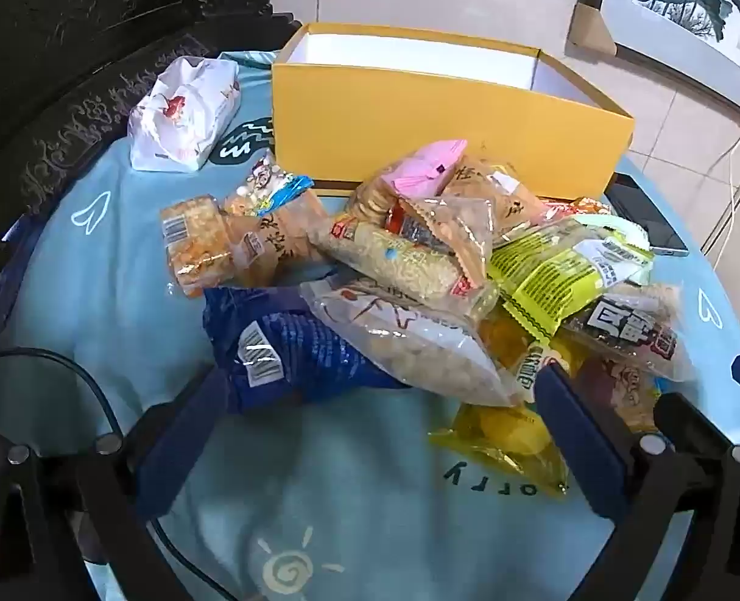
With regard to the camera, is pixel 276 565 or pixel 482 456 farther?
pixel 482 456

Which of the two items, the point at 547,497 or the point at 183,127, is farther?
the point at 183,127

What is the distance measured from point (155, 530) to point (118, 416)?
71 mm

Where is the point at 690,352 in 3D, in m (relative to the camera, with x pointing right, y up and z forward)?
(0.269, -0.053, 0.229)

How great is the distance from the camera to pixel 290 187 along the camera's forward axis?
0.922 feet

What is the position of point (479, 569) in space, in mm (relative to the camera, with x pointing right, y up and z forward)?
(52, -135, 145)

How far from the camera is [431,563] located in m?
0.149

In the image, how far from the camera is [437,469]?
181 mm

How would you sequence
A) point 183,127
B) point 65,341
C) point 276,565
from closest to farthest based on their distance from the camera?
point 276,565 < point 65,341 < point 183,127

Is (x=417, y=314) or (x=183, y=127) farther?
(x=183, y=127)

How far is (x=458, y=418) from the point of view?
0.634 feet

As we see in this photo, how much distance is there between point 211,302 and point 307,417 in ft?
0.266

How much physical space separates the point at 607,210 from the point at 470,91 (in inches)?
7.08

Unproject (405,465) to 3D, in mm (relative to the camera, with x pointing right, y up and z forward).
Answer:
(18, -87, 182)

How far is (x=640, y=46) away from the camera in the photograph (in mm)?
452

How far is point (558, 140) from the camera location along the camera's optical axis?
27.2 cm

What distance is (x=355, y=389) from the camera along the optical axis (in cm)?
20.8

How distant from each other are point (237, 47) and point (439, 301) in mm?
560

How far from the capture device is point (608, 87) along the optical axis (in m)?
0.563

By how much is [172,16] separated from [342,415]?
0.594 metres

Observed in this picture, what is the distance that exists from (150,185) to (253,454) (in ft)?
0.944

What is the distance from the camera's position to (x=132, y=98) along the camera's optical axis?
1.054 feet

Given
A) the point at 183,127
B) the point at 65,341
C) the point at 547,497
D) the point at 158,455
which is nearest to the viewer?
the point at 158,455
